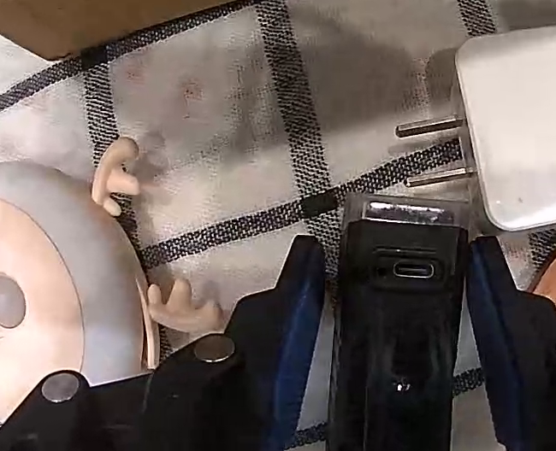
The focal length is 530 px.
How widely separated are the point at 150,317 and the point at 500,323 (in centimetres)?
7.8

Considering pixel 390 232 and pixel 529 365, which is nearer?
pixel 529 365

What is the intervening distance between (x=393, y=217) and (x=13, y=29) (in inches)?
3.82

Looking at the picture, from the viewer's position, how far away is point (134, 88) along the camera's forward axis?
0.136 m

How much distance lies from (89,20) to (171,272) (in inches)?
2.58

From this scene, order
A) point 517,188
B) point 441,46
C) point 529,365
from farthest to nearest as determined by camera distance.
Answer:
point 441,46, point 517,188, point 529,365

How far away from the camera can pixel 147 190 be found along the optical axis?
136 mm

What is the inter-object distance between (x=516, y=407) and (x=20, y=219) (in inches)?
4.16

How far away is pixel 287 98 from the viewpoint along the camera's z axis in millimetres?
130

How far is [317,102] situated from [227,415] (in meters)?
0.081

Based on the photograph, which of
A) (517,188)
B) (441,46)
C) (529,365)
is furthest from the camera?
(441,46)

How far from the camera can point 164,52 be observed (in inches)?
5.29

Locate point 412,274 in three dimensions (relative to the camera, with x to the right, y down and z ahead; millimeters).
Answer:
(27, 10, 106)

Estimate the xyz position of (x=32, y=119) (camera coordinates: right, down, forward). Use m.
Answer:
(-0.073, -0.027, 0.141)

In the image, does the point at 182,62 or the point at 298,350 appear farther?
the point at 182,62

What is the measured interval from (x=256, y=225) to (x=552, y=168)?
7.2cm

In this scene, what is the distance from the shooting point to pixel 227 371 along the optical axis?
0.084 meters

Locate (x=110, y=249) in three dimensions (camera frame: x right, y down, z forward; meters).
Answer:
(-0.039, 0.007, 0.118)

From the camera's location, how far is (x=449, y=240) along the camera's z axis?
10.6 cm

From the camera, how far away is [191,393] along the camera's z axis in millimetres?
78

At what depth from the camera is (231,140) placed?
0.435 feet

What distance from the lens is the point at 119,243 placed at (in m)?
0.121

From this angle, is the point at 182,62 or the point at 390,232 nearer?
the point at 390,232
